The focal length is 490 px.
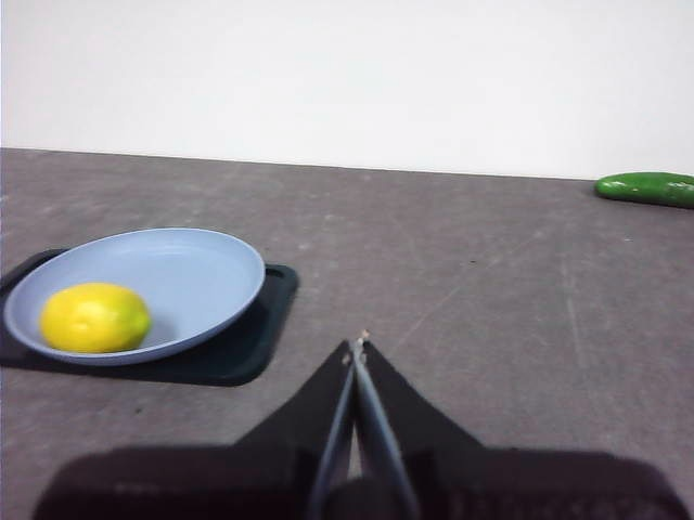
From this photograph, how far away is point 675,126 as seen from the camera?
72.8cm

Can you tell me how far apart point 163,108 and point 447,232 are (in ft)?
1.633

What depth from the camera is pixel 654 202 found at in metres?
0.684

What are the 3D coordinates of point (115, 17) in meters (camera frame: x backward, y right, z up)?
(-0.720, -0.352, 0.354)

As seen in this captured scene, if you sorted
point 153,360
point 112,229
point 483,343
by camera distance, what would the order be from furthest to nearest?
point 112,229 > point 483,343 > point 153,360

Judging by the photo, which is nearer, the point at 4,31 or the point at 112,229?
the point at 112,229

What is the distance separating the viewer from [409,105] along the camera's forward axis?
29.47 inches

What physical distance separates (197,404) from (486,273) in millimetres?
312

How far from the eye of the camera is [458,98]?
738mm

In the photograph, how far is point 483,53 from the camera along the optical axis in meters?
0.707

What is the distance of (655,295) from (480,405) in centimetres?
25.5

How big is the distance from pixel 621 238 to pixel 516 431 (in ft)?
1.199

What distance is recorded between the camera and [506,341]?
1.354 feet

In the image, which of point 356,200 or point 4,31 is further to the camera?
point 4,31

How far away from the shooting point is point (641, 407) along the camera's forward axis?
1.149 feet

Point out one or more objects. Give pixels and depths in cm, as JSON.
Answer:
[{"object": "dark green cucumber", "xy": [646, 187], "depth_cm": 67.7}]

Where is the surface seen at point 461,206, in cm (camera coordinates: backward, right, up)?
(-66.8, 14.5, 7.1)

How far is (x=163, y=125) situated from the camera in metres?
0.788
